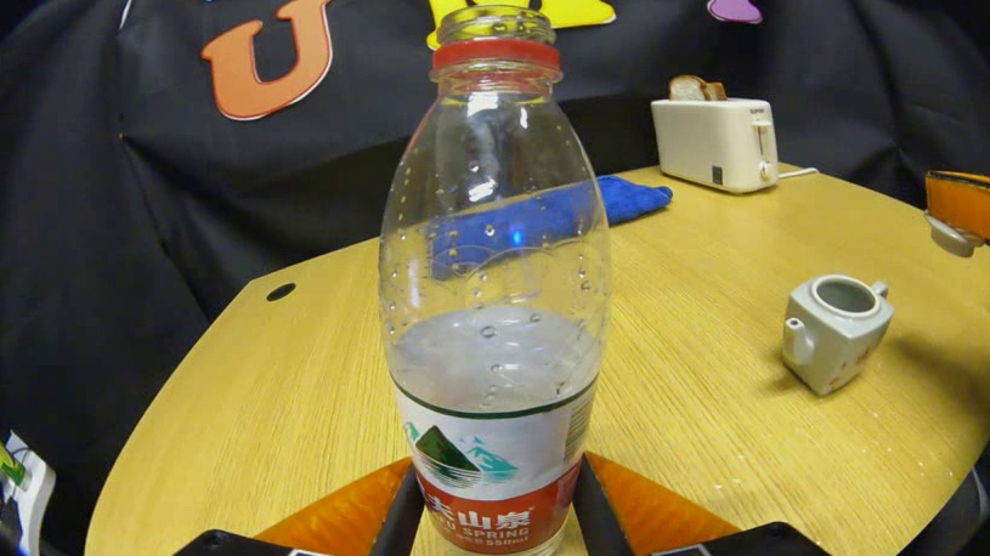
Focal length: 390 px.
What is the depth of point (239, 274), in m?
0.68
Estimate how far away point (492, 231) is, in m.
0.08
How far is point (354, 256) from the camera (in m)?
0.61
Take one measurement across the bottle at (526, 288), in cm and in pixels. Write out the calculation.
True span ≈ 5.9 cm
Edges: (378, 288), (609, 288)
Apparent span = 609 − 378 = 231 px
